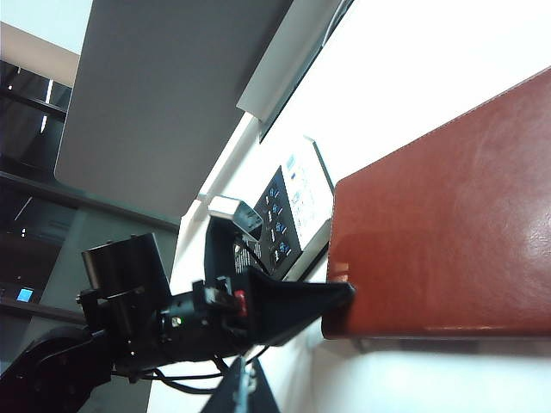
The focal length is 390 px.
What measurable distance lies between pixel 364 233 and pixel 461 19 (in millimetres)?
203

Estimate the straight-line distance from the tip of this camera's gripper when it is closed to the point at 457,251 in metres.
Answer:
0.18

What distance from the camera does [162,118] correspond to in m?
0.82

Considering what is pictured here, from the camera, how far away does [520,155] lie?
0.716 feet

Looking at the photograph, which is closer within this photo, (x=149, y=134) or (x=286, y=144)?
(x=286, y=144)

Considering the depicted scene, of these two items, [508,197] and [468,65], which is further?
[468,65]

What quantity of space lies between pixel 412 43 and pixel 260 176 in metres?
0.35

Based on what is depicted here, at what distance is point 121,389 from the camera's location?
2858 mm

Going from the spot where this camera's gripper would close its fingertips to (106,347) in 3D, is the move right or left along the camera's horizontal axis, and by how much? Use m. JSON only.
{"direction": "left", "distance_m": 0.131}

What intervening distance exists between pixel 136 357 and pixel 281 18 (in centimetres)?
59.3

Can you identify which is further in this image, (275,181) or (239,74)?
(239,74)

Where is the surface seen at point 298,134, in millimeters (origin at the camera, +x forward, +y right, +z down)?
(583, 27, -106)

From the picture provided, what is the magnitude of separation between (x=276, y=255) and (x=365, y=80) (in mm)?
226

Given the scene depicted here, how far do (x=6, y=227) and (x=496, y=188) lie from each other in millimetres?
3911

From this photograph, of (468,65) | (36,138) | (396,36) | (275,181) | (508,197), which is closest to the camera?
(508,197)

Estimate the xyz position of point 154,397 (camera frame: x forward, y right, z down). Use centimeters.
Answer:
(81.5, -26.1, 39.7)

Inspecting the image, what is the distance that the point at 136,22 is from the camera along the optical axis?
67.7cm

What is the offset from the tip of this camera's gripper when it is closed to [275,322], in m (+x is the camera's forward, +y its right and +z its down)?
(0.209, 0.005, 0.054)

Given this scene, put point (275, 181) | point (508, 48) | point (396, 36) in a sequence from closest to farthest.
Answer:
point (508, 48) → point (396, 36) → point (275, 181)

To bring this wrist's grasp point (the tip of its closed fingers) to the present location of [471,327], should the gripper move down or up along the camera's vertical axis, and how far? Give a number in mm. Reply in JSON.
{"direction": "down", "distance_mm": 28}

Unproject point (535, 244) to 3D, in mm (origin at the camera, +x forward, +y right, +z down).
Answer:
(195, 126, 20)

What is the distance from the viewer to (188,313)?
0.31 m

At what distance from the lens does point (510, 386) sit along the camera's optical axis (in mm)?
206

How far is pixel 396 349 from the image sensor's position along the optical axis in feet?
0.93

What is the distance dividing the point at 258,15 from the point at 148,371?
0.59 meters

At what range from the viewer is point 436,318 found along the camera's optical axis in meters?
0.23

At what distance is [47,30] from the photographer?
186.3 cm
